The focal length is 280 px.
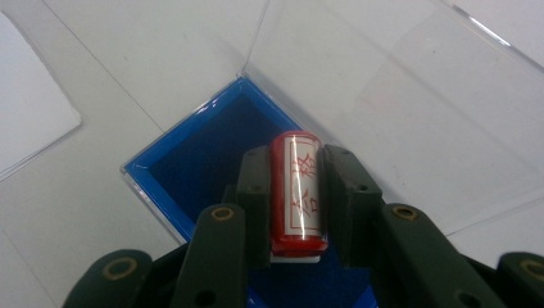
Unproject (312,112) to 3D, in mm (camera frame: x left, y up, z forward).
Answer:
(-26, 26, 176)

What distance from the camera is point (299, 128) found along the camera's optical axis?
157mm

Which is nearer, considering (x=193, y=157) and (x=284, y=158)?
(x=284, y=158)

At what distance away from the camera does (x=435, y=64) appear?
19.7cm

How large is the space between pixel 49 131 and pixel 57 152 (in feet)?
0.04

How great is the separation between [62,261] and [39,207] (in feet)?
0.10

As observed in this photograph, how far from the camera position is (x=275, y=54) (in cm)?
18.9

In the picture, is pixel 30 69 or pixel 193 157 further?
pixel 30 69

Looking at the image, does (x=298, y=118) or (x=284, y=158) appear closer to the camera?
(x=284, y=158)

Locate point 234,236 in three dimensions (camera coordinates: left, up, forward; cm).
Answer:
(0.8, -1.9, 6.2)

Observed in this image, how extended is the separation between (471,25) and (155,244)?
0.879 feet

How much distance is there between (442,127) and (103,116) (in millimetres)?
211

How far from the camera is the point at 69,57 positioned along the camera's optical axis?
0.579 ft

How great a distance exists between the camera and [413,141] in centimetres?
17.5

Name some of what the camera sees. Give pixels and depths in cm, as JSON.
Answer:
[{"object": "open blue box", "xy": [193, 159], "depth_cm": 14.5}]

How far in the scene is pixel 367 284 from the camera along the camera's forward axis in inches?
5.19

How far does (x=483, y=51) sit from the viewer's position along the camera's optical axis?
0.671 feet

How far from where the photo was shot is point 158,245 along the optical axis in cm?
14.4
